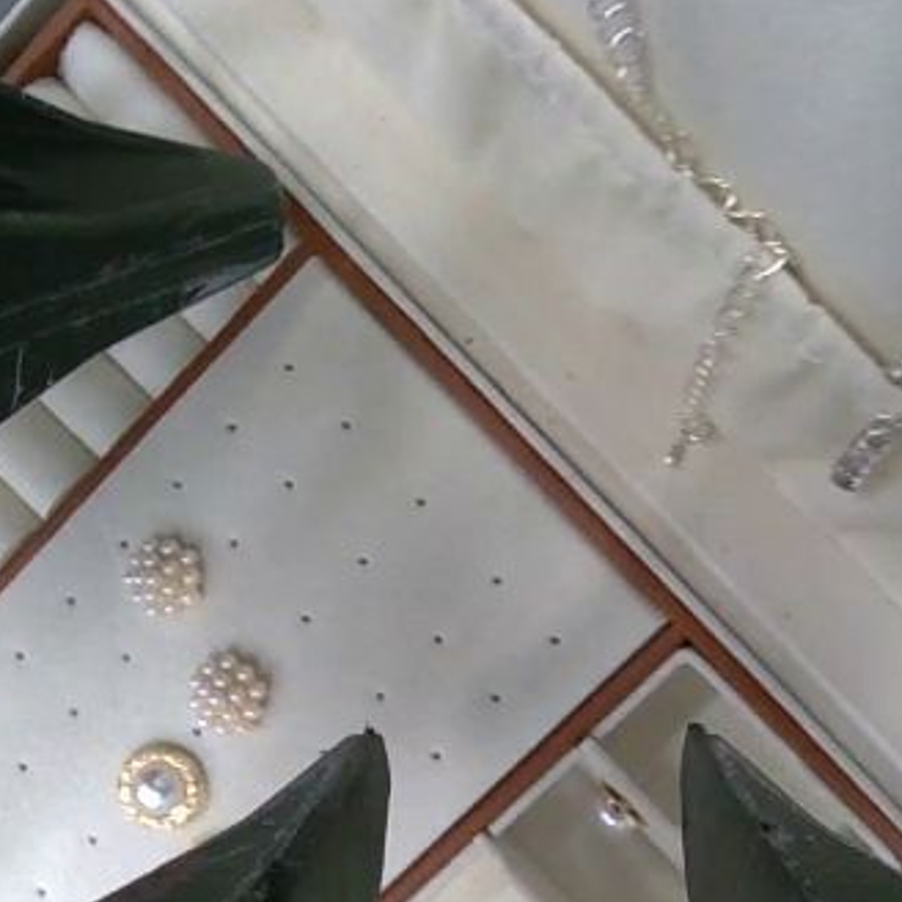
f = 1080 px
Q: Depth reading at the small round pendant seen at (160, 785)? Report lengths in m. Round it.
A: around 0.19 metres
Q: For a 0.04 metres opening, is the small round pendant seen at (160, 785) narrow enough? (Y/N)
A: Y
